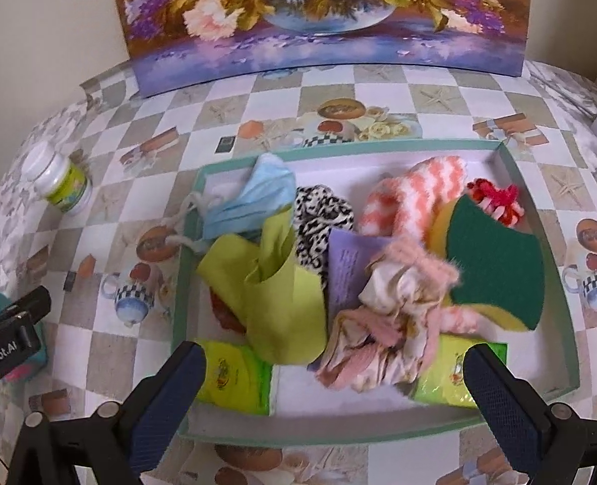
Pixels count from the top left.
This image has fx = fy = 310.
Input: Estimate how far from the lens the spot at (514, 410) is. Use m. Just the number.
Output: 0.059
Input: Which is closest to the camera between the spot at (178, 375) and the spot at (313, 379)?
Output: spot at (178, 375)
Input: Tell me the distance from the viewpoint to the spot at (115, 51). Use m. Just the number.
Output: 0.452
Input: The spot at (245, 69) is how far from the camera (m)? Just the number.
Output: 0.391
